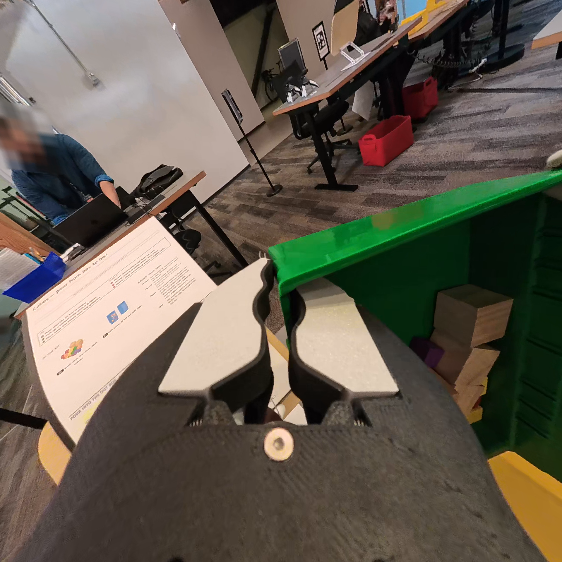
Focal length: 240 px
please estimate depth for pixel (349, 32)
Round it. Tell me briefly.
The camera sees pixel (349, 32) at a depth of 1.9 m.
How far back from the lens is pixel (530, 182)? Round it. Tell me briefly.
Seen from the camera, pixel (530, 182) lies at a depth of 0.1 m.
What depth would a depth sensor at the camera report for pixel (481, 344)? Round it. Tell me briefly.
Along the camera's viewing axis, pixel (481, 344) is 0.2 m out.
